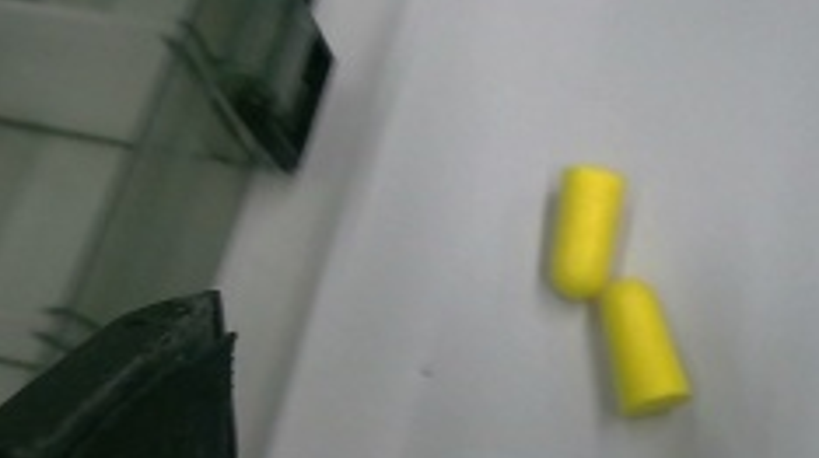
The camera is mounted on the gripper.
The length of the small yellow foam earplug near column 652, row 386 is what? Report lengths in mm. Return JSON.
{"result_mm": 23}
